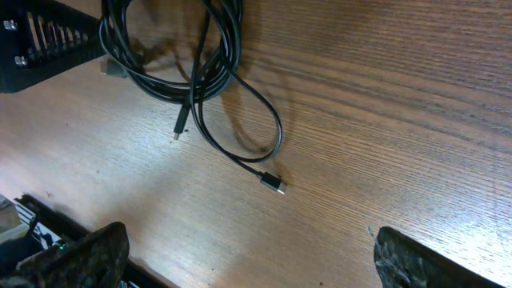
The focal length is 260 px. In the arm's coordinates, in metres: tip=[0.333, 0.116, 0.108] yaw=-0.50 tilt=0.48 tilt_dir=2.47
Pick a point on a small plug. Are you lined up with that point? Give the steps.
Small plug: pixel (273, 182)
Going straight down, the gripper lands at: (327, 142)
Error right in the image ≈ -0.040 m
Error up in the image ≈ -0.042 m
Image right, in the arm's axes = (cos(yaw), sin(yaw)) = (cos(-0.50), sin(-0.50)) = (0.878, -0.479)
Image up, in the arm's axes = (-sin(yaw), cos(yaw)) = (0.479, 0.878)
Move = error right × image right + error up × image up = -0.040 × (0.878, -0.479) + (-0.042) × (0.479, 0.878) = (-0.055, -0.018) m
Goal = tip + move = (0.333, 0.116) + (-0.055, -0.018) = (0.278, 0.098) m
Distance to move = √((-0.055)² + (-0.018)²) = 0.058 m
Lined up (within 0.02 m)? 0.058 ≥ 0.02, so no
